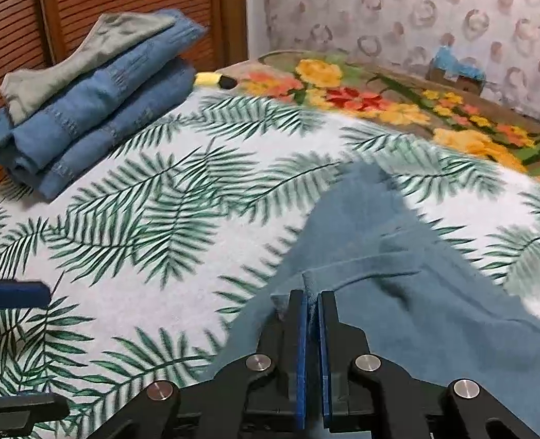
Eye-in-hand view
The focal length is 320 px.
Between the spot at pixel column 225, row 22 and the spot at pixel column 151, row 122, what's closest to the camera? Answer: The spot at pixel column 151, row 122
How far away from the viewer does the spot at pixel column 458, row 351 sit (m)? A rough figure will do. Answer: 0.14 m
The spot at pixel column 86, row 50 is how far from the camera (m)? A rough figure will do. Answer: 0.28 m
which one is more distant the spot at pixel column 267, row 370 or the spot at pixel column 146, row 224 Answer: The spot at pixel column 146, row 224
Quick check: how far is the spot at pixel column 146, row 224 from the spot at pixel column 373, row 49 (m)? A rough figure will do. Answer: 1.87 m
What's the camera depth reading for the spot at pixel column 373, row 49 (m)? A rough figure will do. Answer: 1.65 m
